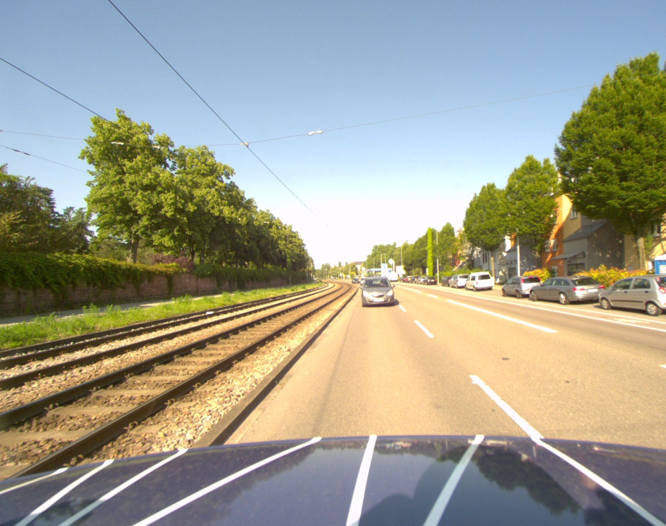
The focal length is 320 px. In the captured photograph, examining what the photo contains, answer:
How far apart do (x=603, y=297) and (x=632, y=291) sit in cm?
142

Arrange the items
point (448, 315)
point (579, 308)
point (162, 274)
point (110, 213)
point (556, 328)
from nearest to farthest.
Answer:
point (556, 328) < point (448, 315) < point (579, 308) < point (162, 274) < point (110, 213)

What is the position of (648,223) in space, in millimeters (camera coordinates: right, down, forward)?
(18120, -2272, 15917)

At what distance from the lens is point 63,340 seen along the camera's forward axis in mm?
9570

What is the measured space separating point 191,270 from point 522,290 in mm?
26419

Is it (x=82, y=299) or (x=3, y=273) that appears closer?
(x=3, y=273)

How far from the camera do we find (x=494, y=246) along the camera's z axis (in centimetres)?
3728

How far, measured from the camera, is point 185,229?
29851 millimetres

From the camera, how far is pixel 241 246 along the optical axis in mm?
48852

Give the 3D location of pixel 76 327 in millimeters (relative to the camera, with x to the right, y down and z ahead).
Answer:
(-7291, 1898, 10186)

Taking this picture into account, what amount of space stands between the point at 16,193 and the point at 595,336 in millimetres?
35849

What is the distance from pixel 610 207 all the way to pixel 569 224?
1287cm

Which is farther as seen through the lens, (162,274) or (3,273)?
(162,274)

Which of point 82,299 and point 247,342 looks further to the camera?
point 82,299

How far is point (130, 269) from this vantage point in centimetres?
2155

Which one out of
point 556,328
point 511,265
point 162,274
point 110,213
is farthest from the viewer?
point 511,265

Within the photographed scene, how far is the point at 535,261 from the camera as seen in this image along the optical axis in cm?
3138

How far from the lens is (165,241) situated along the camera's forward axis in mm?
27703

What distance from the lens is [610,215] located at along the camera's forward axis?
1673 cm

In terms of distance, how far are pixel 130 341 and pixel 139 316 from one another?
2.95 meters

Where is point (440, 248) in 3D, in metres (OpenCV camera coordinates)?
(19.83, -2.60, 55.50)

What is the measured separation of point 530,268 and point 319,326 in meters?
30.0

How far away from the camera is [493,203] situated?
35894 mm
